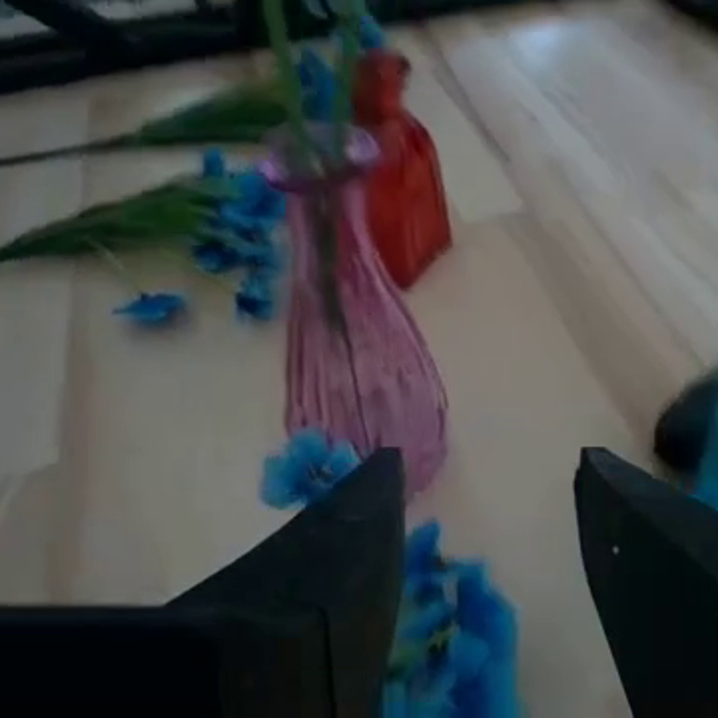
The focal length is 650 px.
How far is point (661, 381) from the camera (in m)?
0.305
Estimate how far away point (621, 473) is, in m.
0.093
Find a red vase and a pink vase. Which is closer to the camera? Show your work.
Red vase: at (409, 220), depth ≈ 33.1 cm
Pink vase: at (363, 381), depth ≈ 22.6 cm
Depths: 22.6 < 33.1
Closer to the camera: pink vase
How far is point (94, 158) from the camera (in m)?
0.459
